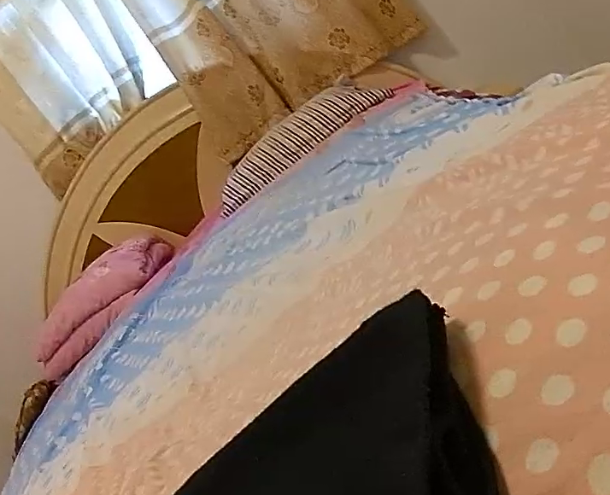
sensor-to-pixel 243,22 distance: 1.86 metres.
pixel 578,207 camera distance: 0.20 metres.
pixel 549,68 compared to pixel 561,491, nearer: Pixel 561,491.
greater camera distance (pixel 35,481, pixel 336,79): Pixel 336,79.
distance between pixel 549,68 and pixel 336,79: 0.88 metres.
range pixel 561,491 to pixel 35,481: 1.04 metres.
